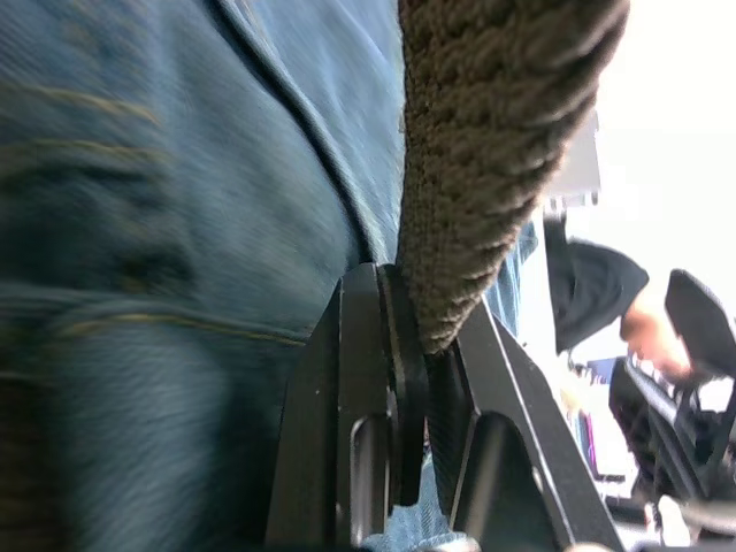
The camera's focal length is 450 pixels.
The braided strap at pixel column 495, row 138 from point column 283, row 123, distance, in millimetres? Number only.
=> 78
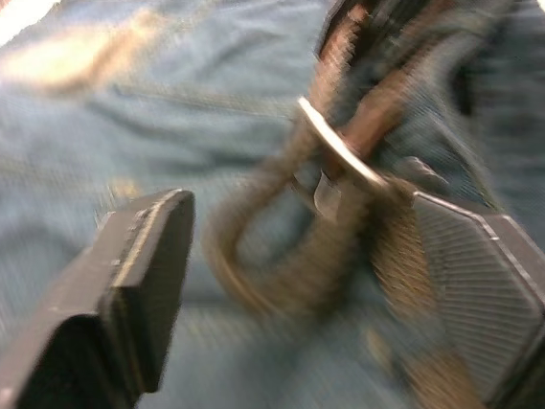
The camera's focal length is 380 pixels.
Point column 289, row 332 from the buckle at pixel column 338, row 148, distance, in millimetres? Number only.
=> 71
